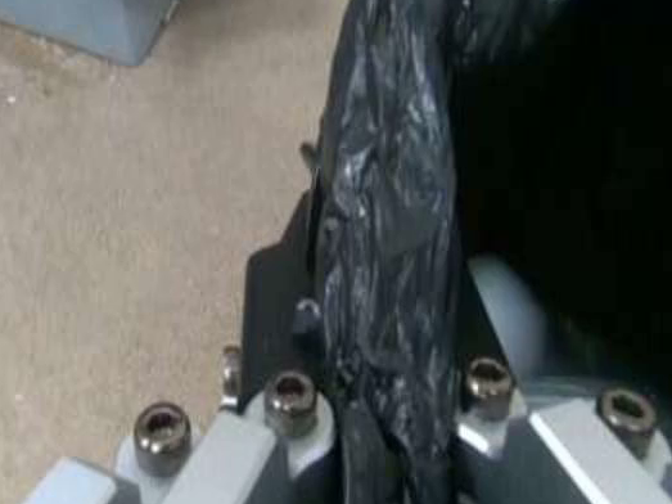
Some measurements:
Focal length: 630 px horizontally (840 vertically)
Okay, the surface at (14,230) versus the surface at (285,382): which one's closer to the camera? the surface at (285,382)
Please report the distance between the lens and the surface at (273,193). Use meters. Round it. 0.50 m, roughly.
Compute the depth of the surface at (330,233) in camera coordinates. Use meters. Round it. Around 0.13 m.
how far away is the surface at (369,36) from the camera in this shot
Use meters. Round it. 0.13 m, roughly.
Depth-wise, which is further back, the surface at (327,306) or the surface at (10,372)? The surface at (10,372), I'd say.
